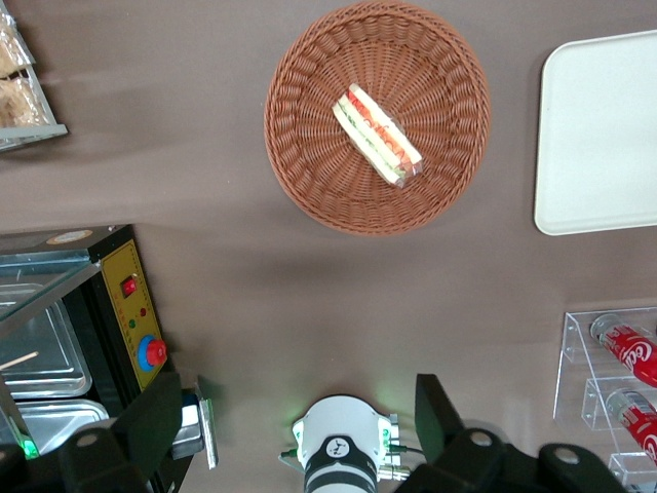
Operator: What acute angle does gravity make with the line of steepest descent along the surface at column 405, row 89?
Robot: ~89 degrees
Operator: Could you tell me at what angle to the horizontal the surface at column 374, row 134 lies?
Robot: ~45 degrees
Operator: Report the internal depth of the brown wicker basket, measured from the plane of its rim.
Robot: ~4.6 centimeters
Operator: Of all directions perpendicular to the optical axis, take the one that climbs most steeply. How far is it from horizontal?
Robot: ~21 degrees
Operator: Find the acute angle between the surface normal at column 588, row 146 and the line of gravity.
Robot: ~1 degree
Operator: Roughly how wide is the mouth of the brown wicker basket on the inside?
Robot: ~27.4 centimeters
